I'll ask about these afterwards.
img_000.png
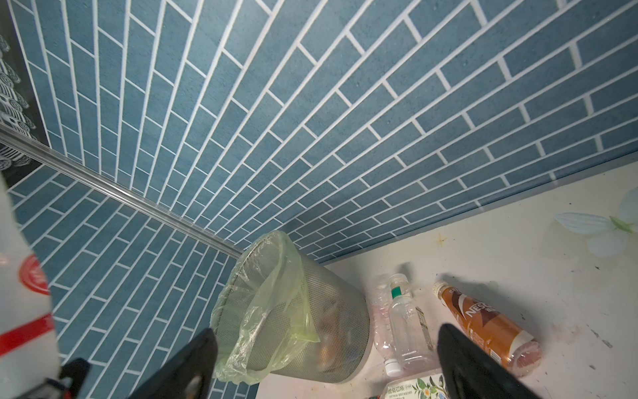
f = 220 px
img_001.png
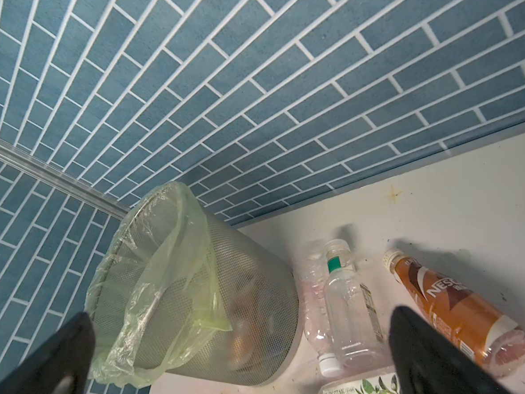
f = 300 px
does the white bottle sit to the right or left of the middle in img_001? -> right
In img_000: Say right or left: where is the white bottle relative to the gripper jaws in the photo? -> right
